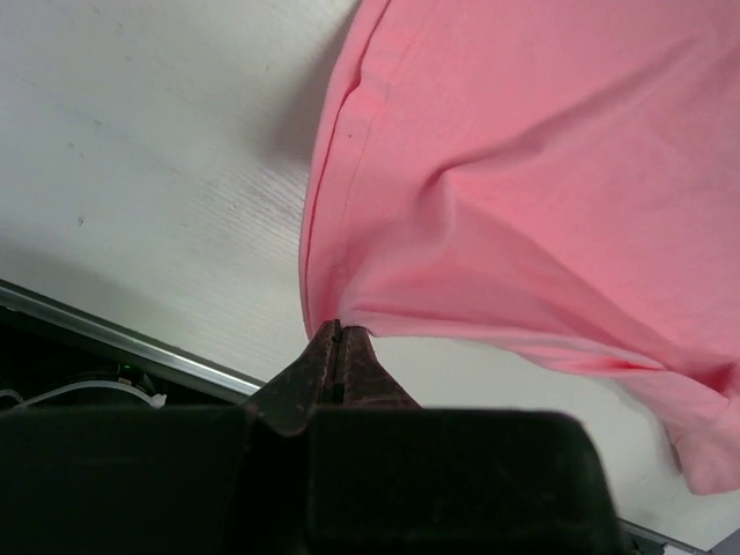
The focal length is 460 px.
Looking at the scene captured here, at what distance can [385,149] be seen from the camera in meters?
0.219

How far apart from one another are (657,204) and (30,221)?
13.81 inches

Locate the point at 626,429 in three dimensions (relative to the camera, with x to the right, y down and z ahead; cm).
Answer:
(24.9, 13.9, 42.3)

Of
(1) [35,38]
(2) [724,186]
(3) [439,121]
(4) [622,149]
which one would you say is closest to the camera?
(1) [35,38]

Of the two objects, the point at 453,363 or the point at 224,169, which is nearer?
the point at 224,169

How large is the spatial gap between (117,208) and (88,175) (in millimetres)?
18

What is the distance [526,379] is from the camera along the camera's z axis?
0.348m

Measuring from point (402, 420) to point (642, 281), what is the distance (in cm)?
33.2

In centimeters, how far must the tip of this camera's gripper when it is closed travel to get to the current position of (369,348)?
3.3

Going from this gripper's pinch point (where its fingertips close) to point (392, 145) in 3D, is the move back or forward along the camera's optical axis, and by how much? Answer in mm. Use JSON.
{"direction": "forward", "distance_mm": 70}

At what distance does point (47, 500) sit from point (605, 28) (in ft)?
0.923

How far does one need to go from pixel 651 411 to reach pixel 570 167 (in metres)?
0.283

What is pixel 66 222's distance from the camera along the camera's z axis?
0.684ft

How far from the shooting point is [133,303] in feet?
0.776

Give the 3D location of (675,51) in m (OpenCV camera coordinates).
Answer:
(0.169, -0.124, 0.241)

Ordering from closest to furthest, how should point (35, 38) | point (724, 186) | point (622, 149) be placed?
point (35, 38) < point (622, 149) < point (724, 186)

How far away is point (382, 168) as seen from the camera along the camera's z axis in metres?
0.221

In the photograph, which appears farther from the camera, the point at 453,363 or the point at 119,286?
the point at 453,363

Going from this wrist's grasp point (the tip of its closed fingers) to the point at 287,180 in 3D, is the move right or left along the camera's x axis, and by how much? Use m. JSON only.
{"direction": "left", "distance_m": 0.031}

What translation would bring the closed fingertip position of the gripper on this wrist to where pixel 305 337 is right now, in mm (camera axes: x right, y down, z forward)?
(-28, 17, 126)

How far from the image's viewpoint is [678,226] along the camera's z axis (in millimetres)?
299

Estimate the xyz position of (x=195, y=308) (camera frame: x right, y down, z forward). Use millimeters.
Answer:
(-90, 14, 247)

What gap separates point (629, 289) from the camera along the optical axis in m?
0.307

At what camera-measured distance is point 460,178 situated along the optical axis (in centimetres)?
23.6

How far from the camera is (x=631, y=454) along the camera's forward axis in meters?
0.451

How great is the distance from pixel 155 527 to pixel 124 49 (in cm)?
20.3

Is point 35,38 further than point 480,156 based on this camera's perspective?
No
